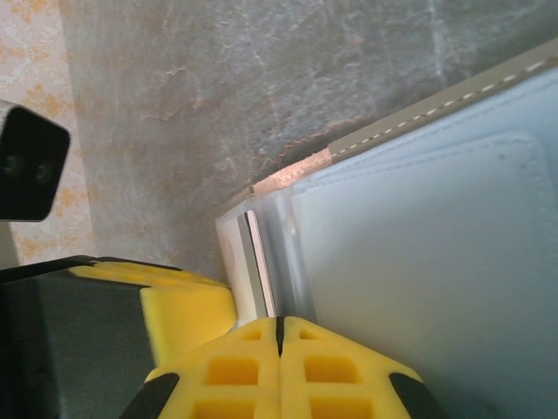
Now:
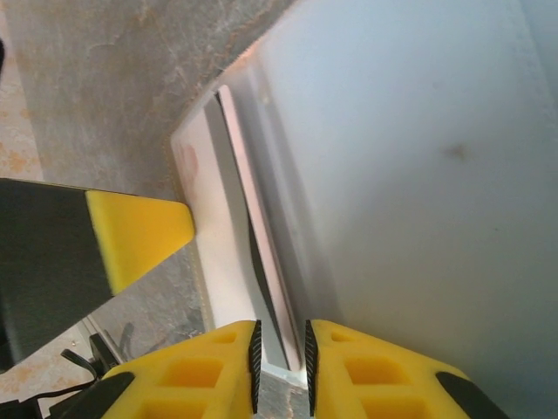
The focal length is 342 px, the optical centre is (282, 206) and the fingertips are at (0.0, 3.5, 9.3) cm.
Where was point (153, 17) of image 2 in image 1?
[207, 108]
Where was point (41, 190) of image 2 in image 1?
[101, 287]
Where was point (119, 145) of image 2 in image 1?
[166, 209]
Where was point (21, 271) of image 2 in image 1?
[78, 366]
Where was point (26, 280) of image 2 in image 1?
[82, 375]
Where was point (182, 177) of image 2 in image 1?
[225, 261]
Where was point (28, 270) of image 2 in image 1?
[85, 365]
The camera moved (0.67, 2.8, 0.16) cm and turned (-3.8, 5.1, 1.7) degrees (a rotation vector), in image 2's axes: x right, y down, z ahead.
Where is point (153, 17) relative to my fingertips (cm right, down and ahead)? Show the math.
In image 1: (207, 108)
Lens distortion: small
With the camera's turn undone = (207, 108) rotated by (3.8, -5.1, -1.7) degrees = (169, 83)
Shift in y = 83 - 17 = 66 px
Pixels from centre = 83 - 206 = -123 px
Depth = (focal length * move down - pixels from centre * move ahead) / shift = (342 * 2.8 - (-123) * 0.16) / 66 = (957.6 - (-19.68)) / 66 = 977.28 / 66 = 14.8 cm
Right of the camera = (x - centre x) * depth / focal length = (153 - 282) * 14.8 / 342 = -5.6 cm
Down from the camera = (y - centre y) * depth / focal length = (17 - 206) * 14.8 / 342 = -8.2 cm
Offset = (right, down, depth) - fingertips = (-5.6, -8.2, 14.8) - (0.0, 3.5, 9.3) = (-5.6, -11.7, 5.5) cm
If I closed now, would that point be between the fingertips? no
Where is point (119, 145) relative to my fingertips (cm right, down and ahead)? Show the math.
In image 1: (166, 209)
Lens distortion: small
With the camera's turn undone = (166, 209) rotated by (3.8, -5.1, -1.7) degrees = (131, 190)
Shift in y = 190 - 145 = 45 px
Pixels from centre = 190 - 206 = -16 px
Depth = (focal length * move down - pixels from centre * move ahead) / shift = (342 * 2.8 - (-16) * 0.16) / 45 = (957.6 - (-2.56)) / 45 = 960.16 / 45 = 21.3 cm
Right of the camera = (x - centre x) * depth / focal length = (119 - 282) * 21.3 / 342 = -10.2 cm
Down from the camera = (y - centre y) * depth / focal length = (145 - 206) * 21.3 / 342 = -3.8 cm
Offset = (right, down, depth) - fingertips = (-10.2, -3.8, 21.3) - (0.0, 3.5, 9.3) = (-10.2, -7.3, 12.0) cm
If I closed now, would that point be between the fingertips? no
